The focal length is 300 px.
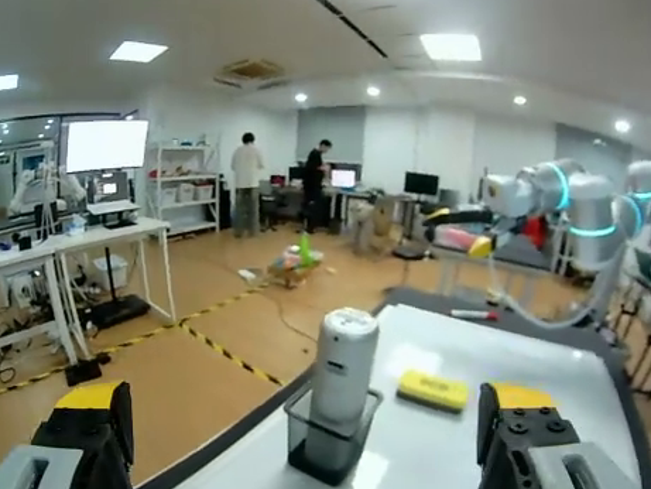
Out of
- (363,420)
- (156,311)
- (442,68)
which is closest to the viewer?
(363,420)

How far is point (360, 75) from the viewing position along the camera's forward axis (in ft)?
12.27

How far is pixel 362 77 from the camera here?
373.7cm

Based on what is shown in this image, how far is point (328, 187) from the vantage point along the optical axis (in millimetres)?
5094

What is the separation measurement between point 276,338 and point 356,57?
334.6 centimetres

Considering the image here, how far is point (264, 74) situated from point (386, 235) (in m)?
2.96

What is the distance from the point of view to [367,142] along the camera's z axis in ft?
16.46

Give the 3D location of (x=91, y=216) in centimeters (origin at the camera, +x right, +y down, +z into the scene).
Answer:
(-154.0, -20.3, 152.8)

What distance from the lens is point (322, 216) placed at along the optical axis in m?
5.18

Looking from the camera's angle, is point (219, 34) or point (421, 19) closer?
point (421, 19)

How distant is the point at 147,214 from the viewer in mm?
4176

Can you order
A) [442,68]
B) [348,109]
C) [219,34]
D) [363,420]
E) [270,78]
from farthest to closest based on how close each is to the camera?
[348,109], [270,78], [442,68], [219,34], [363,420]

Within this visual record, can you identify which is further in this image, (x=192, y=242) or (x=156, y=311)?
(x=192, y=242)

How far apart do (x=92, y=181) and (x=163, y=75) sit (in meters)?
2.84

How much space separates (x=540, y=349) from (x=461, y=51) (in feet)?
10.67

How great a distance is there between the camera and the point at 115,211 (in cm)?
158.9

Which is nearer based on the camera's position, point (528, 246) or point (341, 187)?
point (528, 246)

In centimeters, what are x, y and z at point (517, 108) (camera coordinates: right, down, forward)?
(297.1, -211.8, 356.0)

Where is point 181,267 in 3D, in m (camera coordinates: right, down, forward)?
(-1.593, 0.249, 3.041)

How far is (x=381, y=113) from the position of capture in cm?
479.6

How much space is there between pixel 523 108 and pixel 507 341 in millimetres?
4530

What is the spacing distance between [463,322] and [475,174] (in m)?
4.32

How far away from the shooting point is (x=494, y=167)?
159.27 inches
